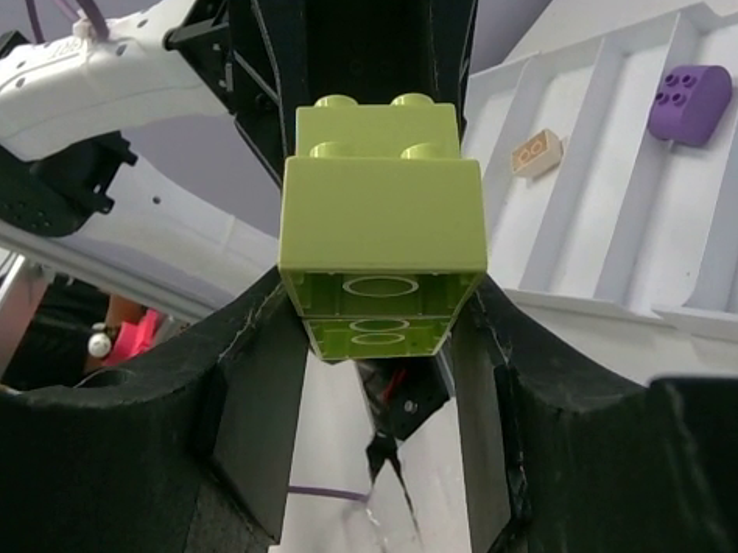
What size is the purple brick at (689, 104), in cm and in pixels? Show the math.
Physical span ≈ 5.8 cm
Endpoints: (677, 140), (704, 65)
Span in the image = √((704 - 677)² + (140 - 65)²) = 80 px
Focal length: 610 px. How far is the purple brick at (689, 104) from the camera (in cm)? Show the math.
Depth = focal length × physical span / span in the image = 610 × 5.8 / 80 = 44.2 cm
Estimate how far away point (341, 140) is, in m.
0.113
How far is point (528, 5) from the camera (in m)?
0.819
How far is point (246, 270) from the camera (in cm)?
53.9
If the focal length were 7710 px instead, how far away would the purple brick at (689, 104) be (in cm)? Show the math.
Depth = focal length × physical span / span in the image = 7710 × 5.8 / 80 = 559.0 cm
